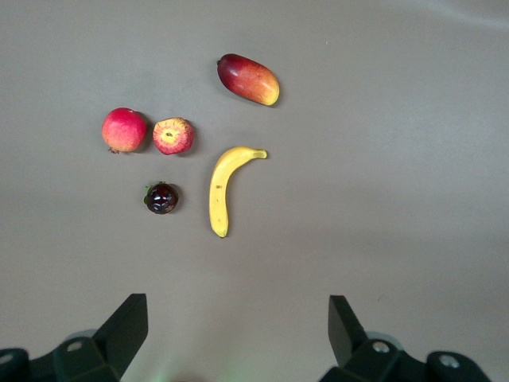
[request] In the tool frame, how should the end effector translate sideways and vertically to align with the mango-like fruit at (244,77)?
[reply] left by 1.2 cm, up by 23.0 cm
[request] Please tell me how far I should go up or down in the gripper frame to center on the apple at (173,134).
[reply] up by 13.3 cm
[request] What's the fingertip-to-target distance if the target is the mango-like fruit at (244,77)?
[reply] 45.0 cm
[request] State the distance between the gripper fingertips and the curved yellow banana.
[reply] 43.5 cm
